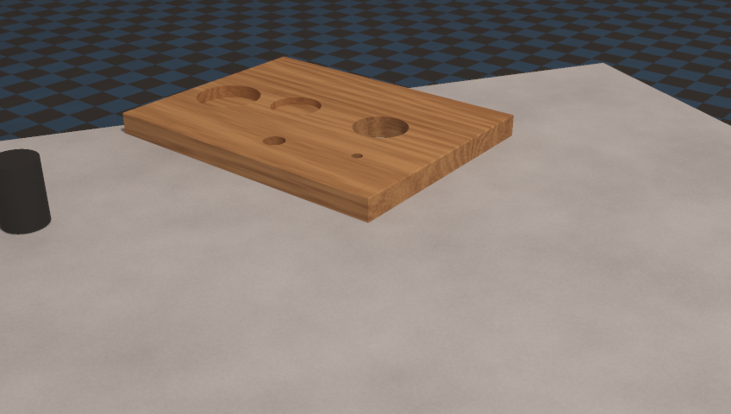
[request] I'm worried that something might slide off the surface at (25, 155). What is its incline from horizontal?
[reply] 0°.
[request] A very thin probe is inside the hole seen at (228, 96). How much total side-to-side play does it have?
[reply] 2.9 centimetres.
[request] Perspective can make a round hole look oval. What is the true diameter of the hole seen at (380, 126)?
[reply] 2.4 centimetres.
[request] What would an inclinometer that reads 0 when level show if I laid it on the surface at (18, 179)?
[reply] 90°.
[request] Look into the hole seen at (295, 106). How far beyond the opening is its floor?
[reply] 0.3 centimetres.
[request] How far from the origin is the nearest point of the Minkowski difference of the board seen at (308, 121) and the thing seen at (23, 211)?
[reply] 6.6 centimetres.
